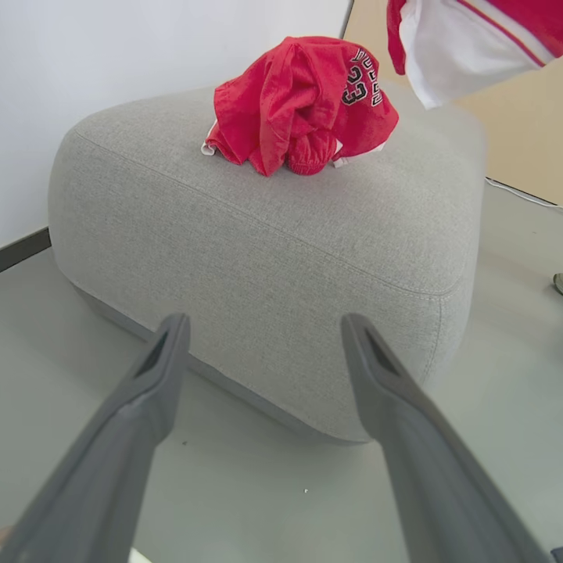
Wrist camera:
Please, the length of the garment at (306, 114)? Roughly is fine. Answer in a sentence.
I make the garment at (306, 114) about 19 cm.

The garment at (306, 114) width? Roughly is fine. Tell me briefly.
Around 13 cm, I'd say.

